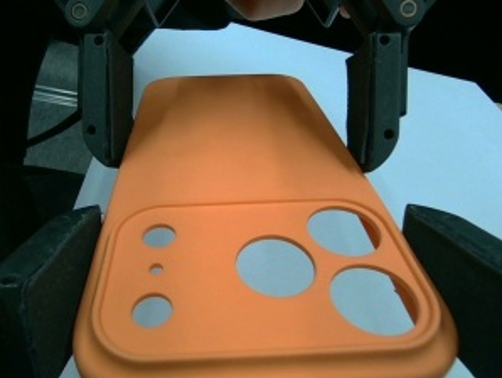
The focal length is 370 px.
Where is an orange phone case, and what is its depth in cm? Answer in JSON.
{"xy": [240, 164], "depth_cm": 10.1}
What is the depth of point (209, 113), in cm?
13.2
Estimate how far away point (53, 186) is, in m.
0.38
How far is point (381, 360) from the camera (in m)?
0.06
